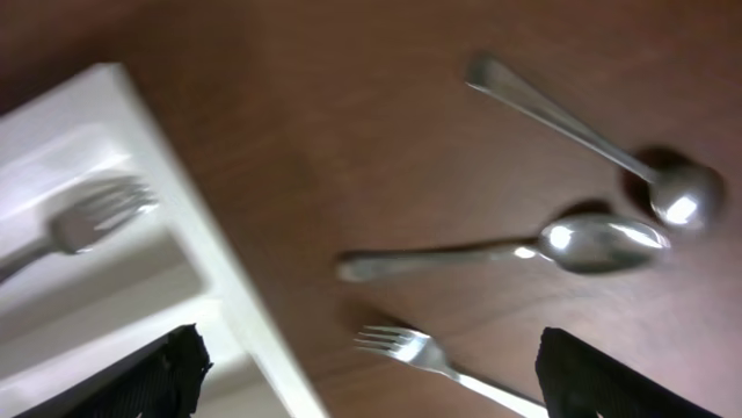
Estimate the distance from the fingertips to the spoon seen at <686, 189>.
Approx. 24.5cm
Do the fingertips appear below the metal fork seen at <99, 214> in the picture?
Yes
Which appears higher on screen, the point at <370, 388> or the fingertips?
The fingertips
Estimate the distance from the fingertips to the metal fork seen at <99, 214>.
Approx. 21.0cm
